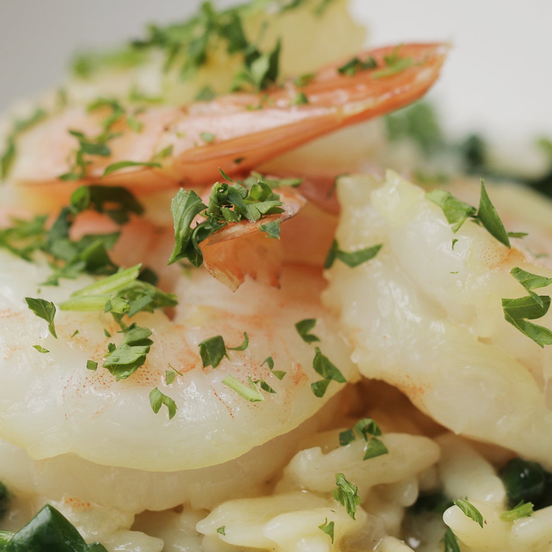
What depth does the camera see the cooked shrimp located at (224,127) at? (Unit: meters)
0.097
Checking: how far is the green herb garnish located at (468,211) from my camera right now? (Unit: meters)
0.092
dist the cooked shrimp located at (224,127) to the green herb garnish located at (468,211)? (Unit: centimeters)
2.4
